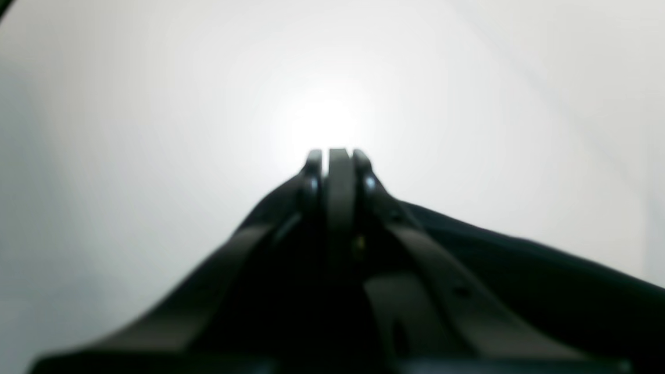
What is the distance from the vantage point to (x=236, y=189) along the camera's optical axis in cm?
23.5

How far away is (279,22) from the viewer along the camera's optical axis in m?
0.284

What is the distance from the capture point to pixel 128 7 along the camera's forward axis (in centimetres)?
26.7

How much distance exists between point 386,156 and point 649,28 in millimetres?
363

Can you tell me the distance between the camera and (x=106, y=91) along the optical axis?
0.243 metres

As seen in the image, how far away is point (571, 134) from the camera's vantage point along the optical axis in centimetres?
29.5

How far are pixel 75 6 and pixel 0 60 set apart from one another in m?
0.072

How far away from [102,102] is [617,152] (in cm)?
45.1

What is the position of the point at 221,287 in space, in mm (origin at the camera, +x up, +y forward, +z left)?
(-20, 61, 22)

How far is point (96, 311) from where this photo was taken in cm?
19.9

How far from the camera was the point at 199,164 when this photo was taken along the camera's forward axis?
0.237 meters

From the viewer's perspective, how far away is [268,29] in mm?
280

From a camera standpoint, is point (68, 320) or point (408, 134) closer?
point (68, 320)

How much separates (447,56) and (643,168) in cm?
21.4

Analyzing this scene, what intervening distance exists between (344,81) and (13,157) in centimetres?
25.5

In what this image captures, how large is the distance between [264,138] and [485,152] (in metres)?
0.188

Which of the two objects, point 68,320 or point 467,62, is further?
point 467,62

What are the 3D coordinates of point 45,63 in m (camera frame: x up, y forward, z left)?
(0.097, 0.243, 0.226)

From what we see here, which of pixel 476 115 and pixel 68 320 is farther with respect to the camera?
pixel 476 115

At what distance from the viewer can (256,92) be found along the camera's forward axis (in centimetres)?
26.0

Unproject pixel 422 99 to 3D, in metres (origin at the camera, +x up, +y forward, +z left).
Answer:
(0.078, 0.281, -0.080)
